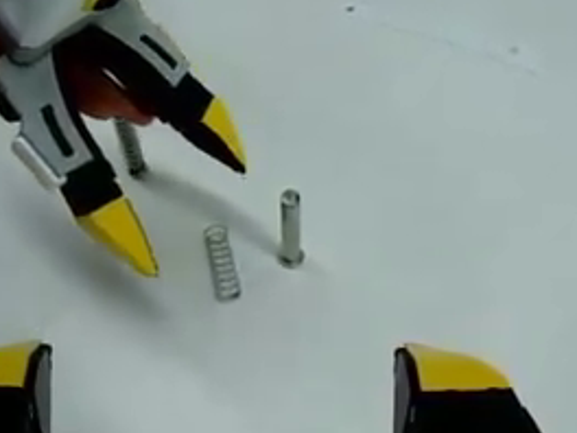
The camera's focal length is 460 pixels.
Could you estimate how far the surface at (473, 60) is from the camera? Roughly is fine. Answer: Maybe 0.47 meters.
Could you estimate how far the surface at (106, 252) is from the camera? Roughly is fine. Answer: Maybe 0.31 meters.
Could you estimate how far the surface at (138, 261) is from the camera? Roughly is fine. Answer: Maybe 0.22 meters.
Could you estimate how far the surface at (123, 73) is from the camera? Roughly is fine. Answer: Maybe 0.24 meters.
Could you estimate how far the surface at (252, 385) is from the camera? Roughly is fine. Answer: Maybe 0.25 meters.
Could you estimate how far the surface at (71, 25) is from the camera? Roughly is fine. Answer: Maybe 0.17 meters.
